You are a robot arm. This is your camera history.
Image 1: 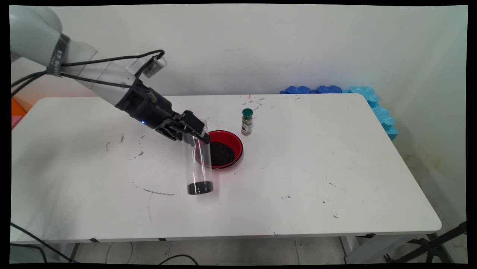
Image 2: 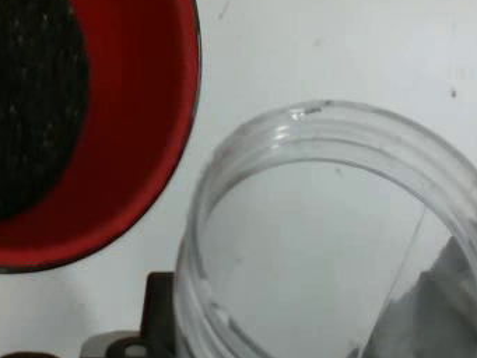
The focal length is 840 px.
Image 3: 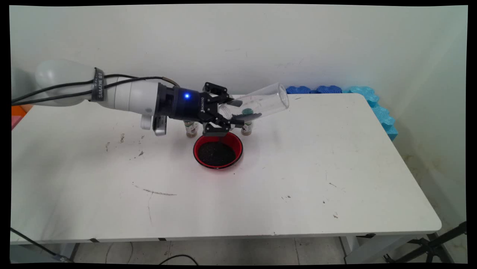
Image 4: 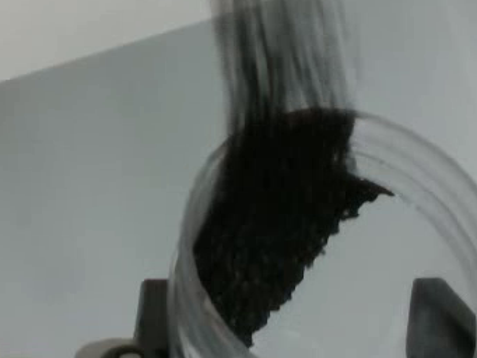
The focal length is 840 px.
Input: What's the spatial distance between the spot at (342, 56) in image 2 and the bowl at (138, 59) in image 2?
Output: 17.3 centimeters.
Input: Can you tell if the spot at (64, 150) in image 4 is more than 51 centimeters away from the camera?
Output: Yes.
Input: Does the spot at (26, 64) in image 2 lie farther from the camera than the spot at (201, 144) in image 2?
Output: No.
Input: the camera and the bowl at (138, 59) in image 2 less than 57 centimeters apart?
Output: Yes.
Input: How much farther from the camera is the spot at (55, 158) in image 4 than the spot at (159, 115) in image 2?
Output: 69.7 centimeters.
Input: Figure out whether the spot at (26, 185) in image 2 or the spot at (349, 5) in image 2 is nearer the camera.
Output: The spot at (26, 185) in image 2.
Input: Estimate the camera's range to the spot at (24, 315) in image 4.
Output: 99.8 centimeters.
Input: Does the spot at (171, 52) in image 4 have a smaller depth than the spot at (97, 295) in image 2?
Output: No.
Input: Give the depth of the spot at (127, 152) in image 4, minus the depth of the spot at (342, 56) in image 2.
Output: 54.6 centimeters.
